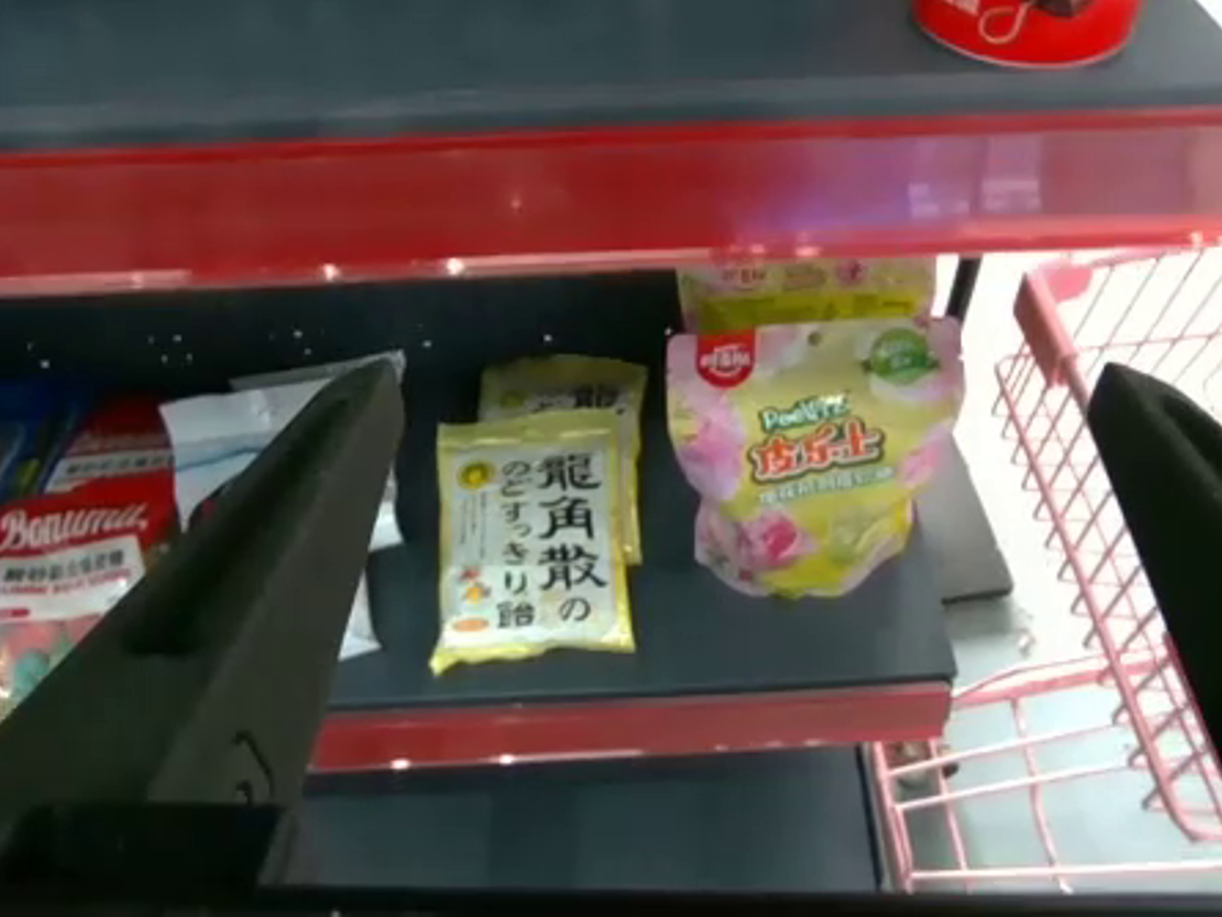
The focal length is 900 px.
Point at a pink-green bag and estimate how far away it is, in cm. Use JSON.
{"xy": [819, 451], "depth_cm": 53.0}
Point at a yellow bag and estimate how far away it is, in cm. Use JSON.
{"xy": [539, 547], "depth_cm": 61.1}
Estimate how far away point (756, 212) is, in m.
0.261
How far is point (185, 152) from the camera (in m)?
0.251
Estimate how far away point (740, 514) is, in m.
0.555
